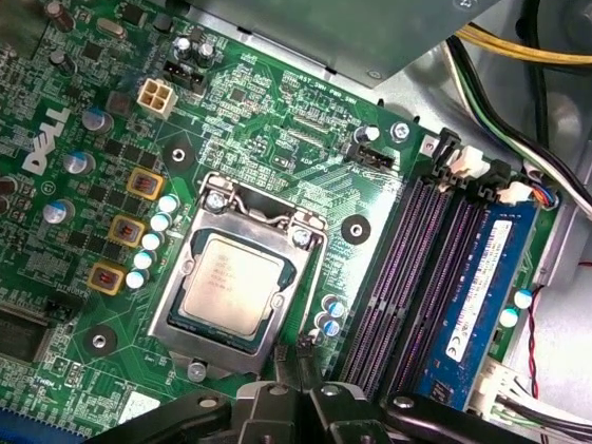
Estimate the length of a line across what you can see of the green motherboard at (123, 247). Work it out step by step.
Real size ≈ 15.9 cm
Endpoints: (44, 421), (221, 34)
Size in pixels = √((221 − 44)² + (421 − 34)²) = 426 px
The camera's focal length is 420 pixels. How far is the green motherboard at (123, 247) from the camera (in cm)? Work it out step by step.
Distance from the camera = focal length × real size ÷ size in pixels = 420 × 15.9 ÷ 426 = 15.7 cm
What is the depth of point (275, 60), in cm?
16.4
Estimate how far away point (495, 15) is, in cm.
18.8
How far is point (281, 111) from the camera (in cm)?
16.4
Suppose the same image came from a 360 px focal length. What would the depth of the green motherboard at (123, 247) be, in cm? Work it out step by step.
Distance from the camera = focal length × real size ÷ size in pixels = 360 × 15.9 ÷ 426 = 13.4 cm
